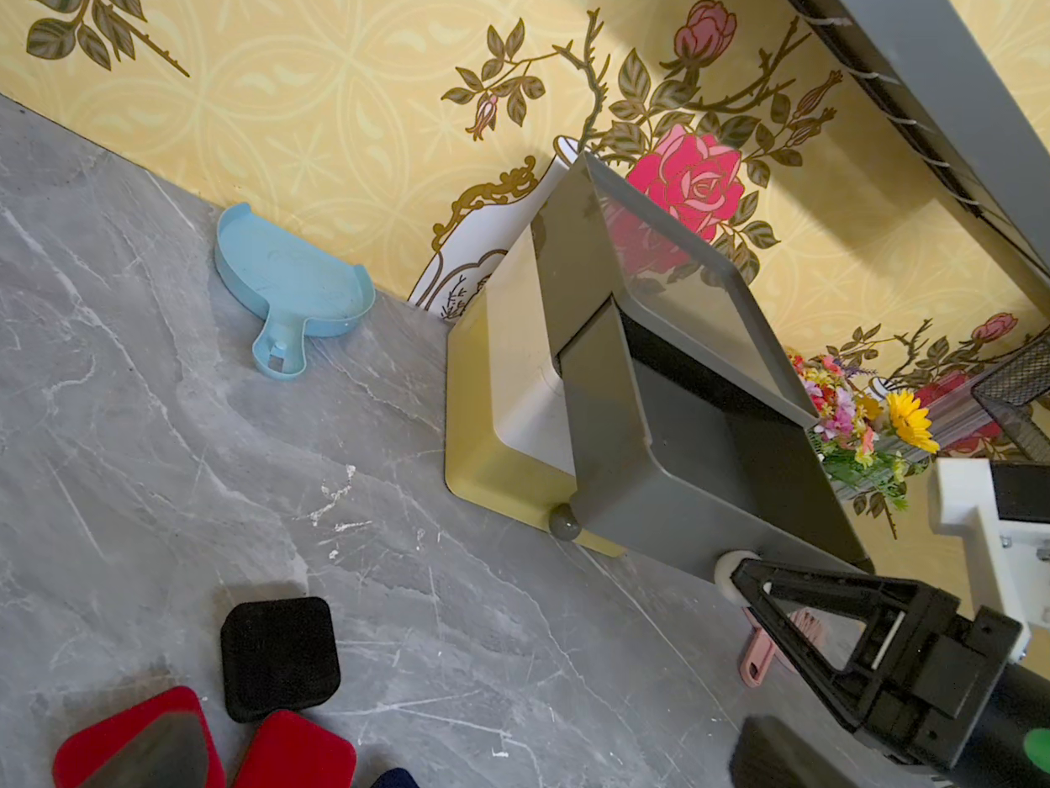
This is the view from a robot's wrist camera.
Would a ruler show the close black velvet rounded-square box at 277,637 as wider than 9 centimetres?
Nope
